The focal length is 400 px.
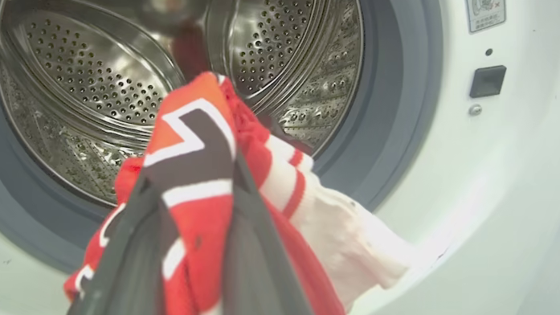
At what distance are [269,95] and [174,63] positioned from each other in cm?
17.9

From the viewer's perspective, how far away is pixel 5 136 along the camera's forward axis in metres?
0.27

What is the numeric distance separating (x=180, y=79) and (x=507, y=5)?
0.49m

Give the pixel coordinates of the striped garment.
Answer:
(193, 152)

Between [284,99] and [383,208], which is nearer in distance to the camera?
[383,208]

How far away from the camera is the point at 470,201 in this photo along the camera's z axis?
366mm

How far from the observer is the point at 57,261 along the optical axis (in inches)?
11.86

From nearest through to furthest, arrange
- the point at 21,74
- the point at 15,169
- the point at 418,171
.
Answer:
1. the point at 15,169
2. the point at 418,171
3. the point at 21,74

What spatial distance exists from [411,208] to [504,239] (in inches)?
3.54

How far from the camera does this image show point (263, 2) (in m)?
0.63

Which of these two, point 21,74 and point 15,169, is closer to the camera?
point 15,169

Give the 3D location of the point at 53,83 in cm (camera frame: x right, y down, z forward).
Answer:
(-37.6, -11.9, 59.7)

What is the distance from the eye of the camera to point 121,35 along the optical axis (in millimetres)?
577

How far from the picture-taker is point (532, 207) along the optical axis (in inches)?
14.81

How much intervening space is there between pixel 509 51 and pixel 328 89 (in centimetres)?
34.7

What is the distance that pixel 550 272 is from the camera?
0.78 meters

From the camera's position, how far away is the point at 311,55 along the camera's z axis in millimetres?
677

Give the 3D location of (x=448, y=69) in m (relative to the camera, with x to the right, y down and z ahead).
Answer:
(0.115, -0.062, 0.295)
